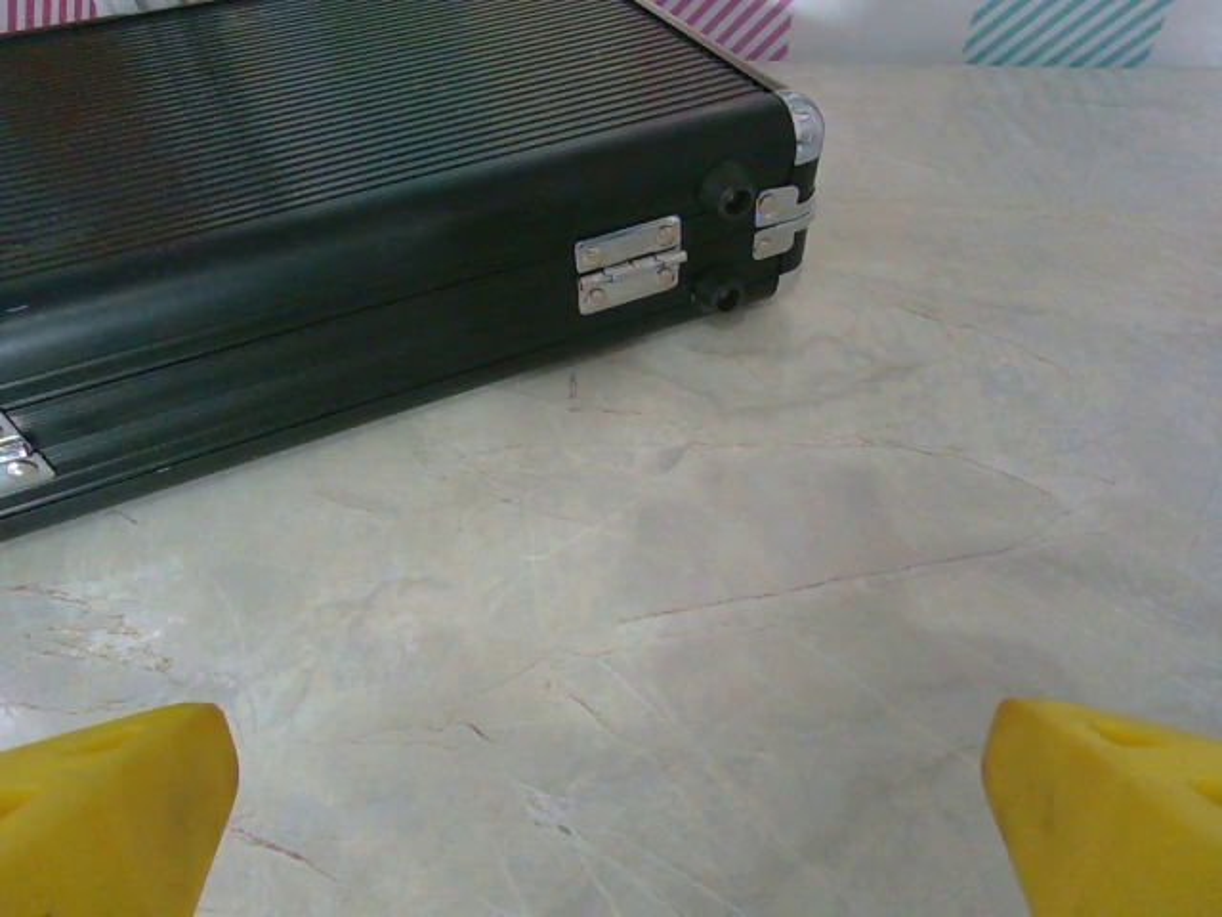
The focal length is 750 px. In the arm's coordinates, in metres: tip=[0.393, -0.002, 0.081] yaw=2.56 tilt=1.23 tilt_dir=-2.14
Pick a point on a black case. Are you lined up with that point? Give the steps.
Black case: pixel (294, 220)
Where the gripper would land if it went straight down: (611, 894)
Offset right in the picture ≈ -0.072 m
Offset up in the picture ≈ 0.125 m
Picture right, in the arm's axes = (cos(yaw), sin(yaw)) = (cos(2.56), sin(2.56)) = (-0.836, 0.549)
Picture up, in the arm's axes = (-sin(yaw), cos(yaw)) = (-0.549, -0.836)
Move = offset right × picture right + offset up × picture up = -0.072 × (-0.836, 0.549) + 0.125 × (-0.549, -0.836) = (-0.008, -0.144) m
New position = tip + move = (0.393, -0.002) + (-0.008, -0.144) = (0.385, -0.146) m
Length of the move = √((-0.008)² + (-0.144)²) = 0.144 m
Lined up (within 0.02 m)? 0.144 ≥ 0.02, so no
